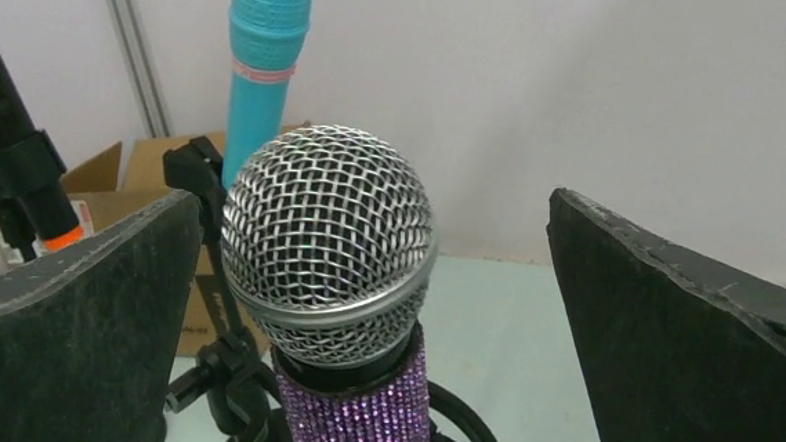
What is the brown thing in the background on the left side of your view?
It's an open cardboard box.
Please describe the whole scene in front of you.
A microphone with a round silver mesh head and a glittery purple handle stands upright between my two dark gripper fingers. Behind it are a bright blue cylindrical object, black stand parts and an open cardboard box. The background is a plain, pale wall above a light surface.
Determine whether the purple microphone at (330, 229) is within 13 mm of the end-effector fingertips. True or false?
false
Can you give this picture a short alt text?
A microphone with a silver mesh head and a sparkly purple handle stands between two dark gripper fingers.
